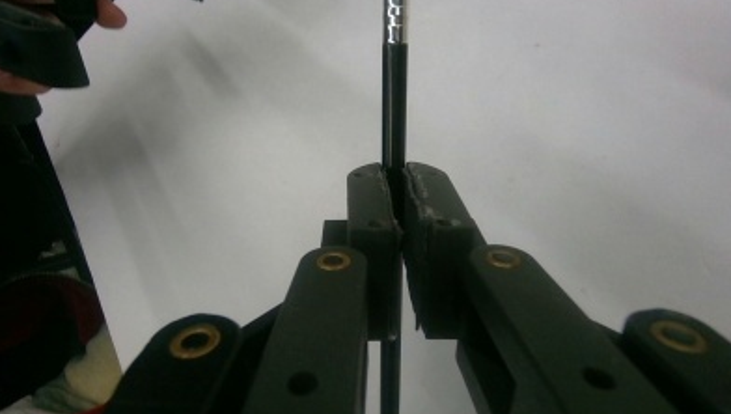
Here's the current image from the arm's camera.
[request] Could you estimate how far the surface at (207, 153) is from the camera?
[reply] I'd estimate 24.8cm.
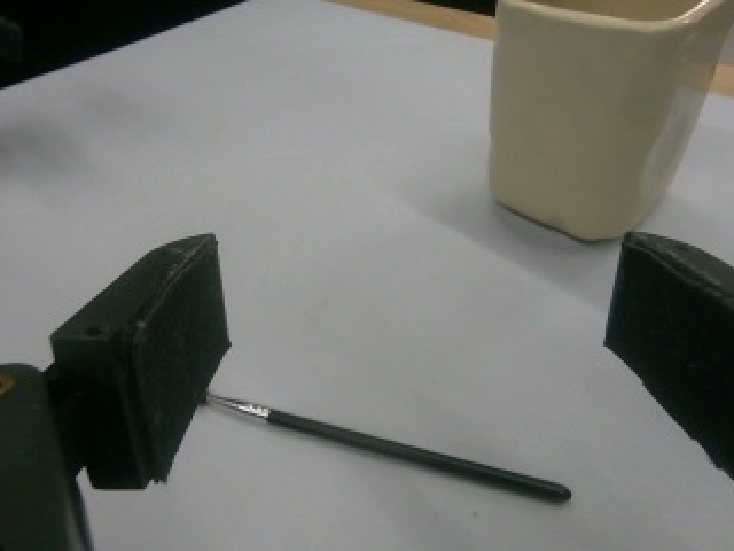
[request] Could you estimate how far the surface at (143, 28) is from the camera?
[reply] I'd estimate 63.5cm.
